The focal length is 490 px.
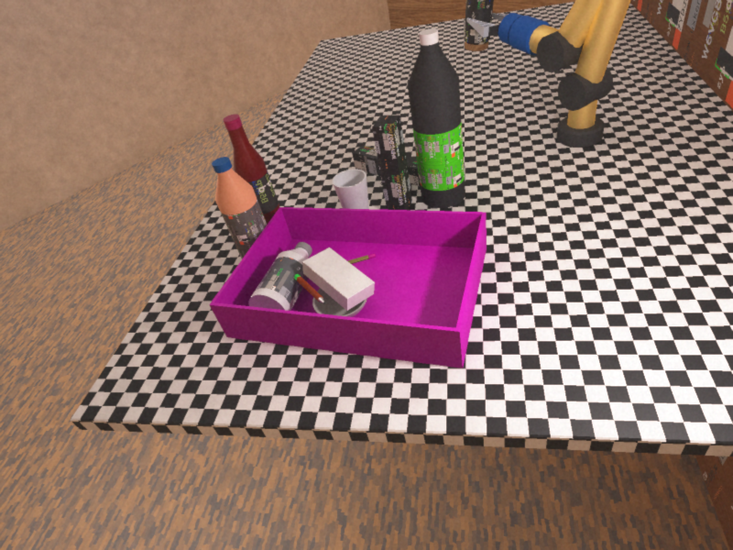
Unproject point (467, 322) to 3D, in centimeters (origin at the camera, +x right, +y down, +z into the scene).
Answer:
(14.1, 6.6, 68.0)

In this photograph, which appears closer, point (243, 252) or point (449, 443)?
point (449, 443)

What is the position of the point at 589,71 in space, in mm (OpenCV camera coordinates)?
(426, -389, 932)

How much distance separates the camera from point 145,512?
1.433 metres

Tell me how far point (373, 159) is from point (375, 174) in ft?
0.123

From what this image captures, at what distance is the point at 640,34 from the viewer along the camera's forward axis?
4.700 ft

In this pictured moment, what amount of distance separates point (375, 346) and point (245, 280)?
269 mm

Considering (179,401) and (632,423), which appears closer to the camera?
(632,423)

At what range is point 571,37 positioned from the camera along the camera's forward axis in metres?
0.912

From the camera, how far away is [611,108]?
3.710ft

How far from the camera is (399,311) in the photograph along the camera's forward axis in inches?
30.00

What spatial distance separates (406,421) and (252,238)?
1.430ft

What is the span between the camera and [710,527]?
115.0 cm

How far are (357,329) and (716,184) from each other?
0.693 m

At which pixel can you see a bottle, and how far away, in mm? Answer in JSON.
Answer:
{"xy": [282, 280], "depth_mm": 776}

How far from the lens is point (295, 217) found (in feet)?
3.020

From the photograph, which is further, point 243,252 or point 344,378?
point 243,252

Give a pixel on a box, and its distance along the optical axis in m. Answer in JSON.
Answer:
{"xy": [392, 161], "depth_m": 0.886}

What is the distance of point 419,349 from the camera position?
26.17 inches
